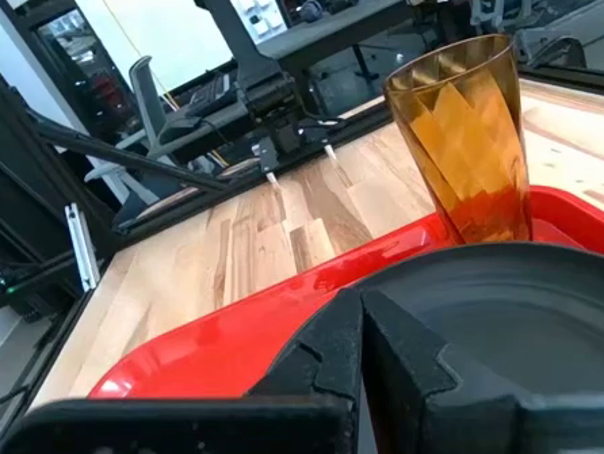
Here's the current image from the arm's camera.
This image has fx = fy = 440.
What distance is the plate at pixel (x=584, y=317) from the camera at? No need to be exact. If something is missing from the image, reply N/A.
The estimated depth of the plate at pixel (x=584, y=317) from the camera is 269 millimeters.

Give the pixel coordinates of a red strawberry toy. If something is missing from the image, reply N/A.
N/A

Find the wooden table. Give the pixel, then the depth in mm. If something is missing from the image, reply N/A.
(x=287, y=221), 585 millimeters

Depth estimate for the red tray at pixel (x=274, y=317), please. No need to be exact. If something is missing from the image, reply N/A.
The distance between the lens and the red tray at pixel (x=274, y=317) is 412 millimeters.

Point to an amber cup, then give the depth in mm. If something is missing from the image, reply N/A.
(x=462, y=141), 297 millimeters

